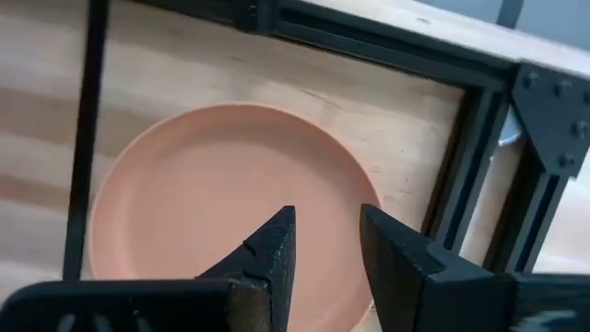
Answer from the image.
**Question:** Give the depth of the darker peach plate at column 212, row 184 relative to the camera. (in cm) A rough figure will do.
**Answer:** Around 20 cm.

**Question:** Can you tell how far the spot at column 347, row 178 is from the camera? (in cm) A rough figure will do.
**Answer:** The camera is 20 cm from the spot at column 347, row 178.

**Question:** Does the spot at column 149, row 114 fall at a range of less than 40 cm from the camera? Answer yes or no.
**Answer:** Yes

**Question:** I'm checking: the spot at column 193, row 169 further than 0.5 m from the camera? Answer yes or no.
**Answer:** No

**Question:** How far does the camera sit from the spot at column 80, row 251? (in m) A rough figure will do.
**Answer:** I'd estimate 0.20 m.

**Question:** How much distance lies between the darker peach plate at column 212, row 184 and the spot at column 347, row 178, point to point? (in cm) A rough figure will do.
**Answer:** 9 cm or so.

